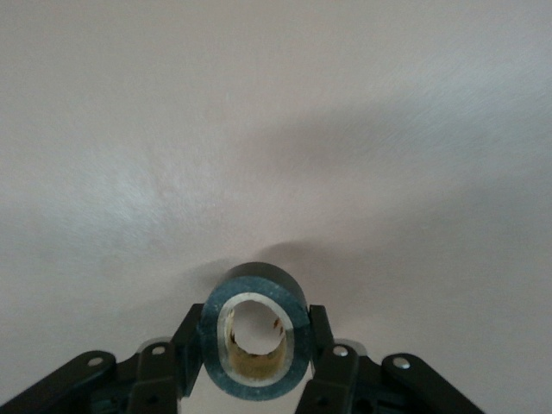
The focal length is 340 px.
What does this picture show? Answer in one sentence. A black two-fingered gripper holds a dark roll of tape in front of a plain, pale grey surface.
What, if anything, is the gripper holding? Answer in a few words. A dark roll of tape
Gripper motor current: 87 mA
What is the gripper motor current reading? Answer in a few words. 87 mA
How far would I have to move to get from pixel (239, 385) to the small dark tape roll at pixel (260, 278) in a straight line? Around 1.8 in, point to point.
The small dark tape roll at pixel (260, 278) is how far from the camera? Estimated at 5.3 in.
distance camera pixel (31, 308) Roughly 7.4 in from the viewpoint.
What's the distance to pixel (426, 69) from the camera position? Estimated at 6.7 in.
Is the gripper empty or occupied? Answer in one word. Occupied
